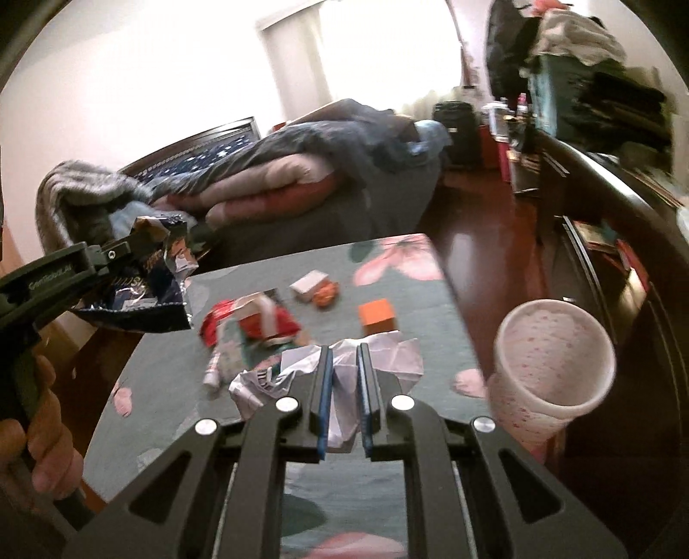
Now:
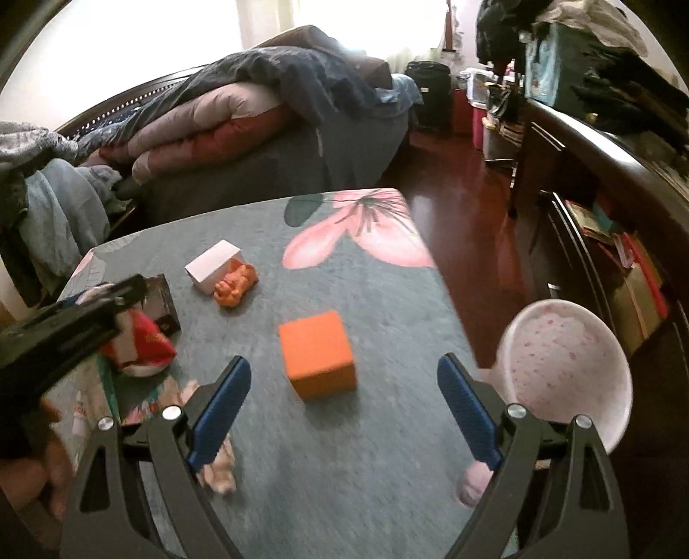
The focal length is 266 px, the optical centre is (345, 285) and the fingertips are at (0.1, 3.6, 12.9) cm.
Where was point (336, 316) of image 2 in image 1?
[386, 300]
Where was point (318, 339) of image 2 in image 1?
[377, 309]
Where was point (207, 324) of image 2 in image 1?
[309, 316]
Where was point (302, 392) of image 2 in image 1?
[372, 331]
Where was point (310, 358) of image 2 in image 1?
[375, 316]
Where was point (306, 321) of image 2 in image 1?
[372, 303]
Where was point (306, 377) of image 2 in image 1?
[373, 323]
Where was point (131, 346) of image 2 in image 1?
[273, 326]
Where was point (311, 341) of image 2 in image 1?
[375, 310]
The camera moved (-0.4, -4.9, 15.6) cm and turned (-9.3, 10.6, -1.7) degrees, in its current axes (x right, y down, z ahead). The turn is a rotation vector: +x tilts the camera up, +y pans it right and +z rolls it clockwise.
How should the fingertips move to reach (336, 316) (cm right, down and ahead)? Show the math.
In image 1: (386, 300)
Lens distortion: small
Corrected for the turn = (386, 300) rotated by (9.3, -10.6, 1.7) degrees = (337, 257)
Parallax in y = 257 - 316 = -59 px
Pixels from centre = 257 - 285 = -28 px
Depth = (focal length * move down - pixels from centre * move ahead) / parallax = (266 * (-4.9) - (-28) * 15.6) / (-59) = (-1303.4 - (-436.8)) / (-59) = -866.6 / (-59) = 14.7 cm
Right of the camera = (x - centre x) * depth / focal length = (336 - 345) * 14.7 / 266 = -0.5 cm
Down from the camera = (y - centre y) * depth / focal length = (316 - 285) * 14.7 / 266 = 1.7 cm
From the fingertips = (right, down, depth) - fingertips = (-0.5, 1.7, 14.7) - (0.1, 3.6, 12.9) = (-0.6, -1.9, 1.8) cm
If I closed now, would that point be between the fingertips? no
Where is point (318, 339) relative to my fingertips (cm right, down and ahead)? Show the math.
In image 1: (377, 309)
Lens distortion: small
Corrected for the turn = (377, 309) rotated by (9.3, -10.6, 1.7) degrees = (327, 266)
Parallax in y = 266 - 339 = -73 px
Pixels from centre = 266 - 285 = -19 px
Depth = (focal length * move down - pixels from centre * move ahead) / parallax = (266 * (-4.9) - (-19) * 15.6) / (-73) = (-1303.4 - (-296.4)) / (-73) = -1007 / (-73) = 13.8 cm
Right of the camera = (x - centre x) * depth / focal length = (318 - 345) * 13.8 / 266 = -1.4 cm
Down from the camera = (y - centre y) * depth / focal length = (339 - 285) * 13.8 / 266 = 2.8 cm
From the fingertips = (right, down, depth) - fingertips = (-1.4, 2.8, 13.8) - (0.1, 3.6, 12.9) = (-1.5, -0.8, 0.9) cm
If I closed now, would that point be between the fingertips? maybe
